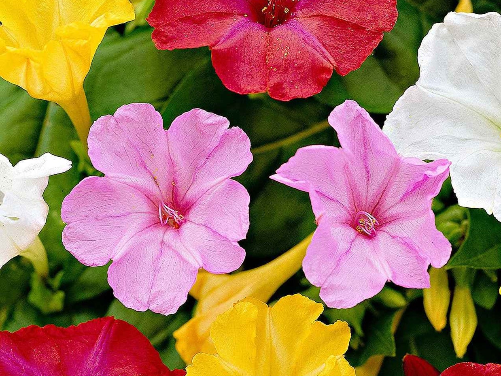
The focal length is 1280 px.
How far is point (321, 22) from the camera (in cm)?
16.1
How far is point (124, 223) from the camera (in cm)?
15.6
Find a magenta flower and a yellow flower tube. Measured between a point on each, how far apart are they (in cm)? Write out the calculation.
Magenta flower: pixel (366, 211), depth ≈ 15.9 cm
Yellow flower tube: pixel (269, 369), depth ≈ 15.5 cm
Difference in the image plane ≈ 2.2 cm
Depth difference = 15.9 − 15.5 = 0.4 cm
Total distance = √(difference in the image plane² + depth difference²) = √(2.2² + 0.4²) = 2.2 cm
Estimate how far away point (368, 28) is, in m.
0.161
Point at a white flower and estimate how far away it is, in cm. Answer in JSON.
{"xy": [497, 102], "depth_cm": 16.5}
